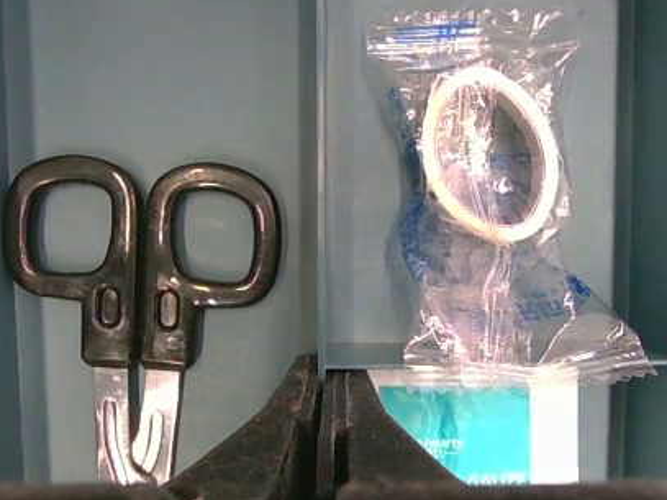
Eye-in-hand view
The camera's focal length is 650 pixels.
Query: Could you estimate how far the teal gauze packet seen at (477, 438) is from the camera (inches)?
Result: 5.6 in
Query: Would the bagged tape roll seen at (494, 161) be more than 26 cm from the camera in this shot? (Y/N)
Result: N
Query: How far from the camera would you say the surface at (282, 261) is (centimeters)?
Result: 15.2 cm
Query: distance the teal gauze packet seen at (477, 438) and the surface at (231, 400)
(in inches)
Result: 2.3 in
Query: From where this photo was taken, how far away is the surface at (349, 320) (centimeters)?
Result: 14.8 cm
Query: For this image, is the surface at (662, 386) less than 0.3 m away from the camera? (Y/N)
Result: Y
